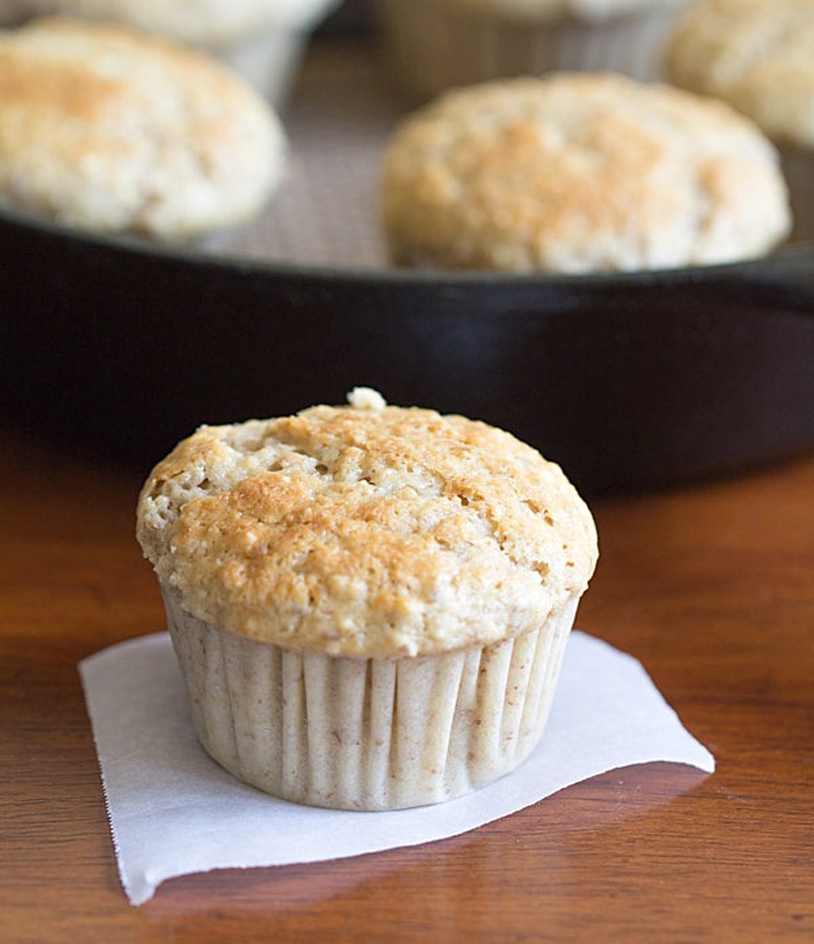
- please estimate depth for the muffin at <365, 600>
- 31.8 centimetres
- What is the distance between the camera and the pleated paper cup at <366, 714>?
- 33.0 centimetres
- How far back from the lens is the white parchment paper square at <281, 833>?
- 32.9 centimetres
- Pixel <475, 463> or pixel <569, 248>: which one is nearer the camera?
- pixel <475, 463>
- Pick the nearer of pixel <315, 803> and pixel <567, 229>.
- pixel <315, 803>
